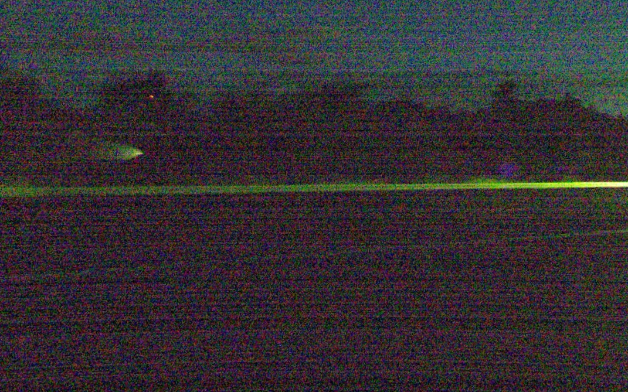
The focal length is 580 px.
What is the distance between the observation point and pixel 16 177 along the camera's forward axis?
27.2m

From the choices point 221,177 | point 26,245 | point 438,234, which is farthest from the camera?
point 221,177

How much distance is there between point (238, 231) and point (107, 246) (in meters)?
2.19

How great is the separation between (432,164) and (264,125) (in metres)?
12.1

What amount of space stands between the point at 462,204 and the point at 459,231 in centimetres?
151

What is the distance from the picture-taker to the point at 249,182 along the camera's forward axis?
106 feet

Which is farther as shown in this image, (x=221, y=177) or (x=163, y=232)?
(x=221, y=177)

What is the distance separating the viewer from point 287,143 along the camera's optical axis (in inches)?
1368

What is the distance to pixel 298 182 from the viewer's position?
118 ft

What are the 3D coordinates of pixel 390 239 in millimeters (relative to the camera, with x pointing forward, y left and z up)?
(10494, -1410, -759)

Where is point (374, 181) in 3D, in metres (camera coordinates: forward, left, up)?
(37.80, -4.03, 0.93)

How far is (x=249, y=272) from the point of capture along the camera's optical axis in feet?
24.5

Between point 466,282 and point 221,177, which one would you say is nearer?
point 466,282

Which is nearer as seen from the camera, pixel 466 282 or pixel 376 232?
pixel 466 282

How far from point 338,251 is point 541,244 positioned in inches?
146

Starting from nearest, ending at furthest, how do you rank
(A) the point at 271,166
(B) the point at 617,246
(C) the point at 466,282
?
(C) the point at 466,282, (B) the point at 617,246, (A) the point at 271,166

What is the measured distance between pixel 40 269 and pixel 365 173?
33.8 metres

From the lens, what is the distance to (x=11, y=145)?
26.7m

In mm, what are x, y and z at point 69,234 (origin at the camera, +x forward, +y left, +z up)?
(9246, 3742, -552)

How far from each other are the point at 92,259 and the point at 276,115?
2682cm

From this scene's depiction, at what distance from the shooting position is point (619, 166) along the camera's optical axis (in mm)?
47882

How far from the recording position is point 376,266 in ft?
25.8

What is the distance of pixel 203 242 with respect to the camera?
1002cm
